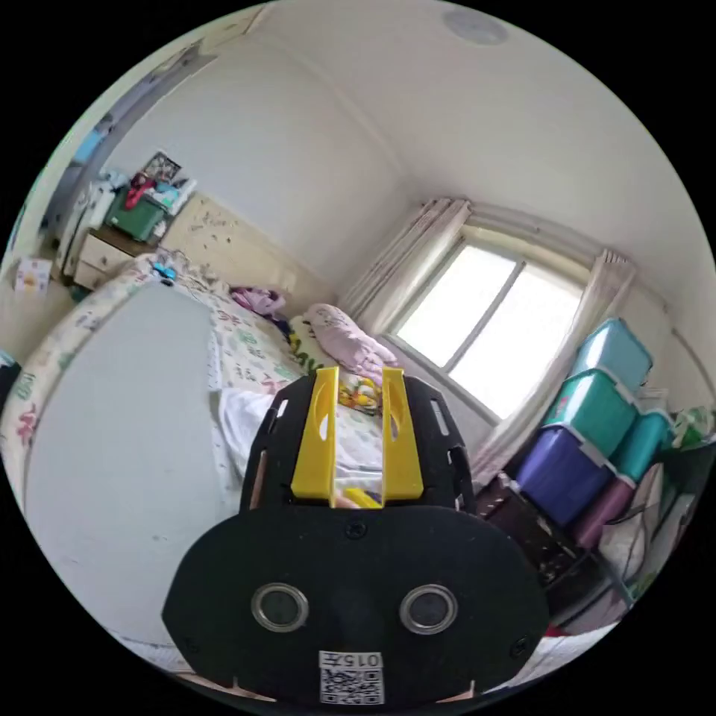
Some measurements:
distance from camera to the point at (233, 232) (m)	1.59
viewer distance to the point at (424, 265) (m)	2.15
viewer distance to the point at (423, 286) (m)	2.36
